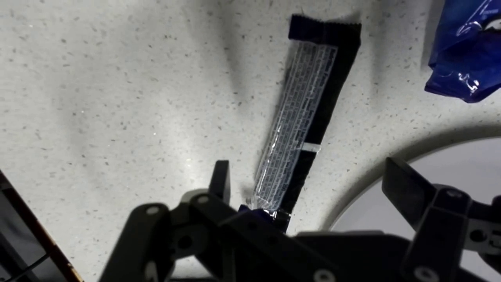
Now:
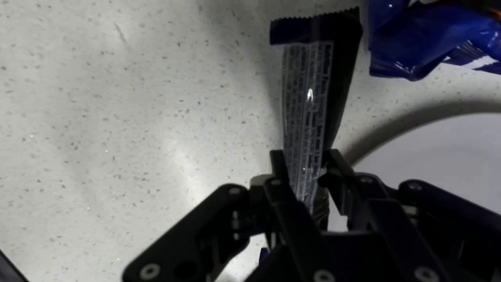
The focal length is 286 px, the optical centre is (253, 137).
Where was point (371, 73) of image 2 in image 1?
[426, 89]
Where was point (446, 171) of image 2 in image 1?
[469, 185]
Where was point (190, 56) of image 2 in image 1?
[251, 51]
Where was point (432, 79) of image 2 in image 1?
hidden
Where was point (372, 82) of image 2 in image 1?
[420, 95]
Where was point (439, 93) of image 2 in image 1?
[480, 112]
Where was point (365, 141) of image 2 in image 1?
[401, 150]
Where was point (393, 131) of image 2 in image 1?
[429, 143]
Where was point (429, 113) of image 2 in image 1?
[466, 130]
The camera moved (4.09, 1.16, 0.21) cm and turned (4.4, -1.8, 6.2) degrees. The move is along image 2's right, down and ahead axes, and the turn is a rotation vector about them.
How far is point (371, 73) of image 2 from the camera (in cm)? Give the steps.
Match in image 1: (426, 89)
Lens distortion: small
Without the rotation = (426, 89) rotated by (-4.4, 1.8, -6.2) degrees = (431, 92)
Disparity in x = 431 − 371 = 60 px
Pixels from centre = 431 − 253 = 178 px
Depth = (focal length × move right − pixels from centre × move ahead) ÷ disparity = (286 × 4.09 − 178 × 0.21) ÷ 60 = (1169.74 − 37.38) ÷ 60 = 1132.36 ÷ 60 = 18.9 cm
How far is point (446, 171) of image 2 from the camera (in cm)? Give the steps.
Match in image 1: (469, 185)
Lens distortion: small
Without the rotation = (469, 185) rotated by (-4.4, 1.8, -6.2) degrees = (492, 184)
Disparity in x = 492 − 446 = 46 px
Pixels from centre = 492 − 253 = 239 px
Depth = (focal length × move right − pixels from centre × move ahead) ÷ disparity = (286 × 4.09 − 239 × 0.21) ÷ 46 = (1169.74 − 50.19) ÷ 46 = 1119.55 ÷ 46 = 24.3 cm
